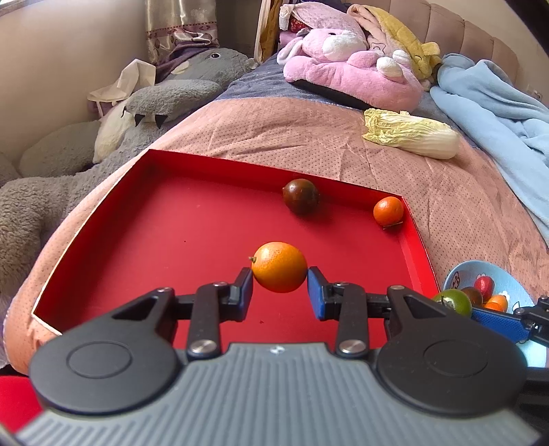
Does the camera see the point at x=63, y=242 from a shorter distance than the point at x=427, y=38? Answer: Yes.
Is it more than 13 centimeters from the camera to the point at x=456, y=256? Answer: Yes.
how far away is the point at x=74, y=134 from the camera in this shot
Tell me briefly. Answer: That's 70.5 centimeters.
If I'm looking through this camera, how far away is the point at x=232, y=317? Tell me briefly. Answer: Maybe 10.0 centimeters.
